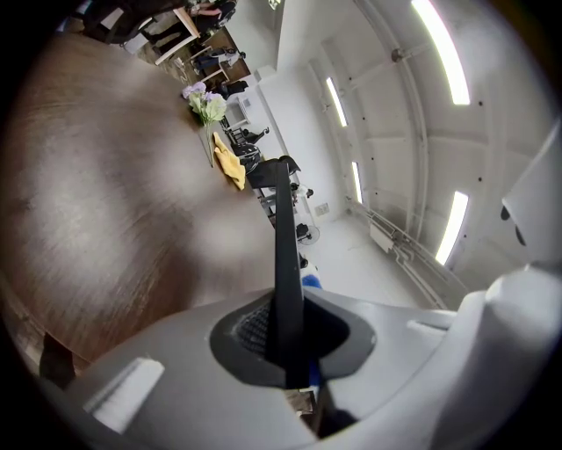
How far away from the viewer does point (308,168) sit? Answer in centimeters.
423.4 cm.
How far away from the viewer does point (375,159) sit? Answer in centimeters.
295.9 cm.
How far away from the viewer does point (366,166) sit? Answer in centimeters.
323.5 cm.
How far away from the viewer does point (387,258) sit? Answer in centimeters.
305.0 cm.
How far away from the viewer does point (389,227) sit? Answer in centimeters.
288.0 cm.
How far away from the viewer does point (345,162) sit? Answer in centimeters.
395.9 cm.
